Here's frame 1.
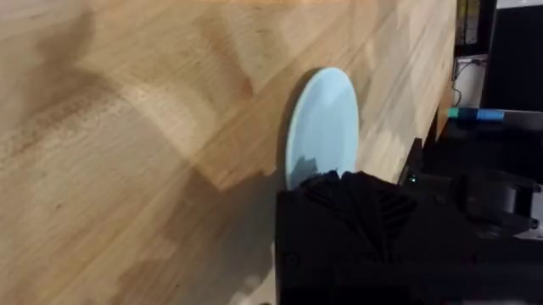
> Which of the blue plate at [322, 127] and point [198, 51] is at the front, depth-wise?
Point [198, 51], I think.
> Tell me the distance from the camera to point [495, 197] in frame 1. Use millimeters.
Estimated at 388 millimetres.
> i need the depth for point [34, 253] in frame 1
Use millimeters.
Estimated at 89 millimetres.
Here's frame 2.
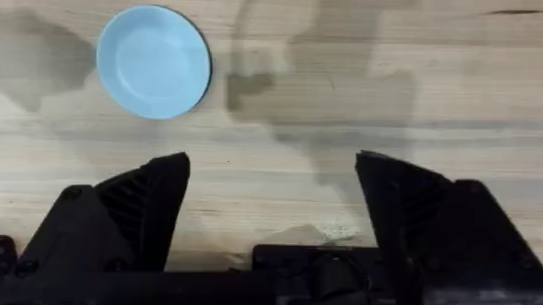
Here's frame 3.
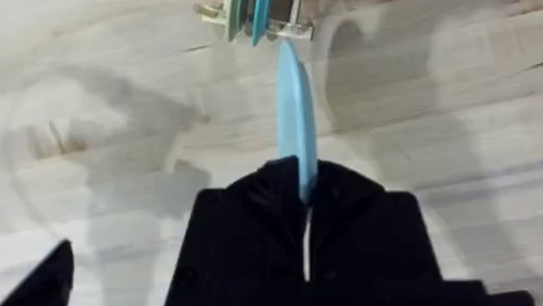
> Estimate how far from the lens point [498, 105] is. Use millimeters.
426 millimetres, roughly.
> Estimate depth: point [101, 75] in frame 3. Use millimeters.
Its depth is about 498 millimetres.
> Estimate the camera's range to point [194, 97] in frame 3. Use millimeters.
485 millimetres from the camera.
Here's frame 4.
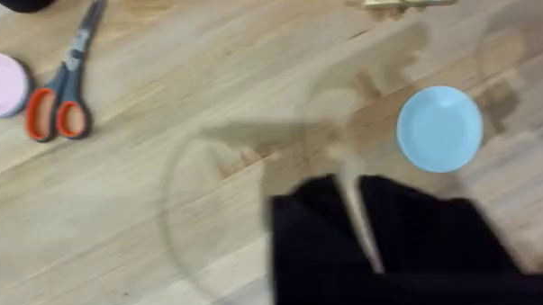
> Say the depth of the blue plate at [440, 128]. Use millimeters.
438 millimetres from the camera.
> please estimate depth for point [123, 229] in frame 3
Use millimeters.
Around 546 millimetres.
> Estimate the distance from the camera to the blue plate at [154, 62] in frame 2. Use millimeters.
The depth is 370 millimetres.
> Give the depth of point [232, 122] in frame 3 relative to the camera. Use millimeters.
484 millimetres, roughly.
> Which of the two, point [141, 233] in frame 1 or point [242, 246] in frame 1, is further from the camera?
Point [242, 246] in frame 1, by depth.
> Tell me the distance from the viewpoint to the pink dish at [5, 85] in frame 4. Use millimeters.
Roughly 415 millimetres from the viewpoint.
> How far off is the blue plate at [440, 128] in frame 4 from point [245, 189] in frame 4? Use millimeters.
Close to 273 millimetres.
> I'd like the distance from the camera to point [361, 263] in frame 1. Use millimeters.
Looks like 122 millimetres.
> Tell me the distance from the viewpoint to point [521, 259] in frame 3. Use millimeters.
The depth is 466 millimetres.
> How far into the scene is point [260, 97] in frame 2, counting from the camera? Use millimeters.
Maybe 386 millimetres.
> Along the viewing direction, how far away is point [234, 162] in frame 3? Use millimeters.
Somewhere near 497 millimetres.
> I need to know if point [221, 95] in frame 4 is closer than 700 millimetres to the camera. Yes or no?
Yes.
